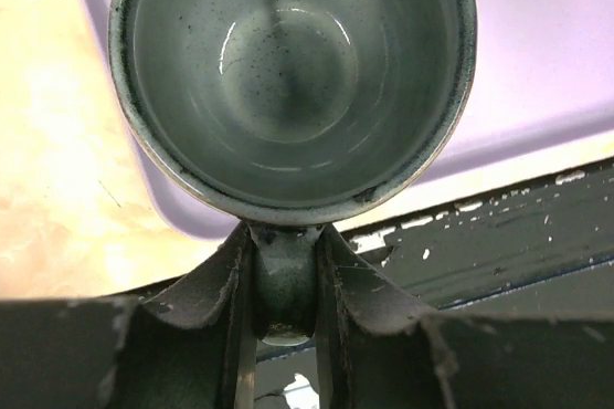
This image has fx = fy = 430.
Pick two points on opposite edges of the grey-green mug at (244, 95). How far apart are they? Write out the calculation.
True size ≈ 7.6 cm
Edges: (118, 95), (466, 95)
Apparent size = 466 - 118 = 348 px
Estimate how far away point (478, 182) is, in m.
0.255
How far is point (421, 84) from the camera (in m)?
0.107
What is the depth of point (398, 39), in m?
0.114
